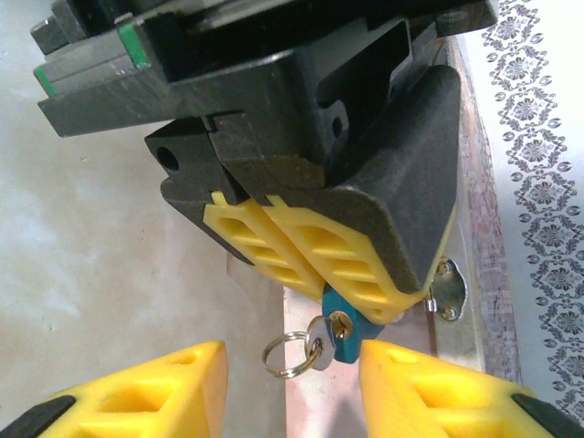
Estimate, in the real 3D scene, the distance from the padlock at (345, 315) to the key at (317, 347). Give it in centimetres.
1.2
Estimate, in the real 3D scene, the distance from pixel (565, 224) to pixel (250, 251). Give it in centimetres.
53.9
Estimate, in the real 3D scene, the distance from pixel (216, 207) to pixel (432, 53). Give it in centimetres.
6.1
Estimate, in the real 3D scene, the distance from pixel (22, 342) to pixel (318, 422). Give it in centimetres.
12.9
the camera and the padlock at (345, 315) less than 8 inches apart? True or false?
true
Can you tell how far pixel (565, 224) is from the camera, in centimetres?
47.8
